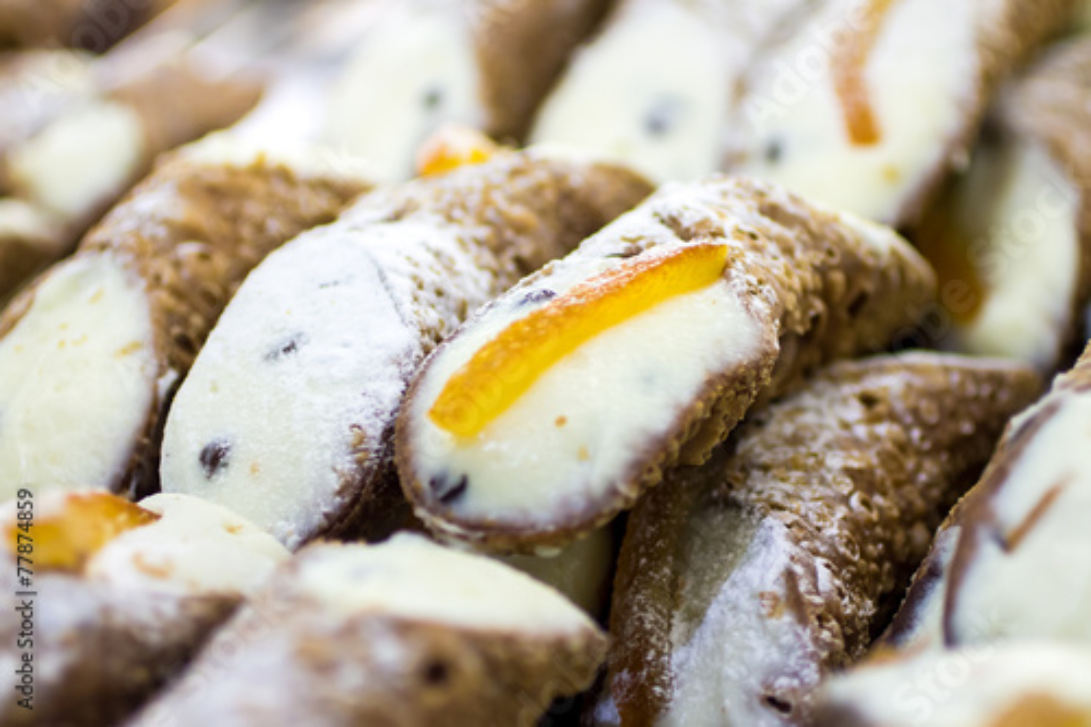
check: width of the candied orange peel at (566, 332) < 2 centimetres? True or false?
Answer: True
check: width of the sicilian dessert at (642, 356) < 6 centimetres? True or false?
Answer: True
Measure the candied orange peel at (566, 332) to the sicilian dessert at (642, 356), straight line. Use a full sentence.
Answer: The Euclidean distance from the candied orange peel at (566, 332) to the sicilian dessert at (642, 356) measures 1.4 centimetres.
What's the physical length of the candied orange peel at (566, 332)? Use a full sentence.
Answer: The span of the candied orange peel at (566, 332) along its longest direction is 5.8 centimetres.
